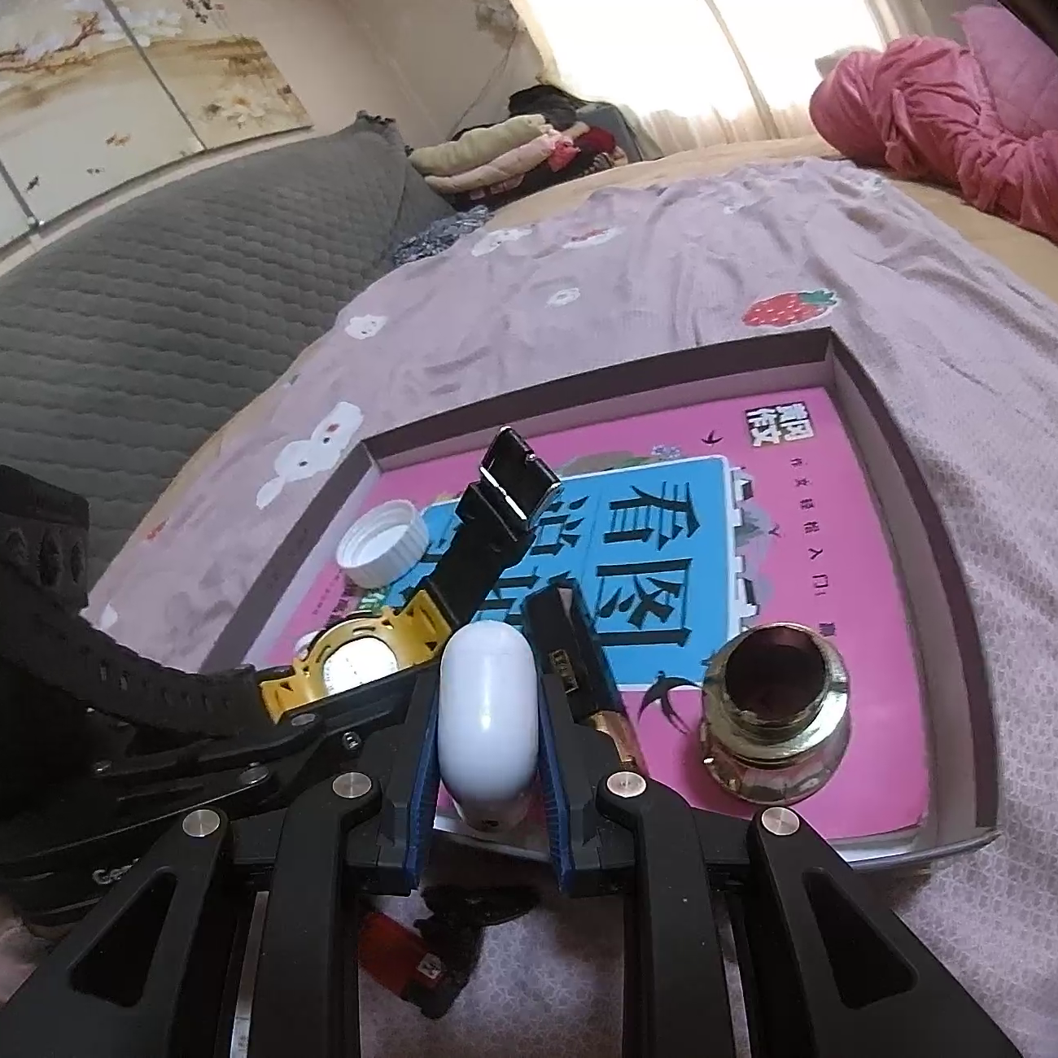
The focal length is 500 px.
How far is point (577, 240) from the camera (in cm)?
57.8
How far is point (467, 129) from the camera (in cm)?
154.5
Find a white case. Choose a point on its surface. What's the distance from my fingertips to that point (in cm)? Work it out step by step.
Where the fingertips would meet: pixel (497, 696), depth ≈ 12.9 cm
White case: pixel (489, 715), depth ≈ 9.5 cm
Ahead = object depth − fingertip depth = 9.5 − 12.9 = -3.4 cm
Right of the fingertips ≈ -0.2 cm
Down from the fingertips ≈ -0.6 cm
Total distance = √(ahead² + right² + down²) = √((-3.4)² + (-0.2)² + (-0.6)²) = 3.5 cm
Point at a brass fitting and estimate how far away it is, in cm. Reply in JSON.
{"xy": [774, 715], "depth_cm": 9.1}
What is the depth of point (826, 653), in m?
0.094
